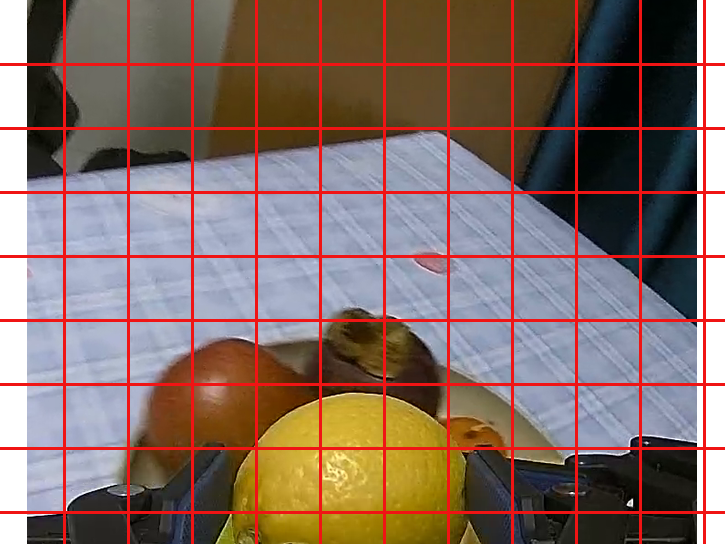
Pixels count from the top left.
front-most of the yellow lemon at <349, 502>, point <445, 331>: yellow lemon at <349, 502>
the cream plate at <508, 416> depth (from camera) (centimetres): 30.4
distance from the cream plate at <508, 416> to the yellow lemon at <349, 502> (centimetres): 18.8
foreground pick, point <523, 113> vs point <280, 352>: point <280, 352>
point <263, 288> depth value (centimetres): 37.5
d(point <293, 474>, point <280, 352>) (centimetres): 16.4
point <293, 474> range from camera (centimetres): 13.7
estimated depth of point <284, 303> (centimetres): 37.0
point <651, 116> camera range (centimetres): 59.7
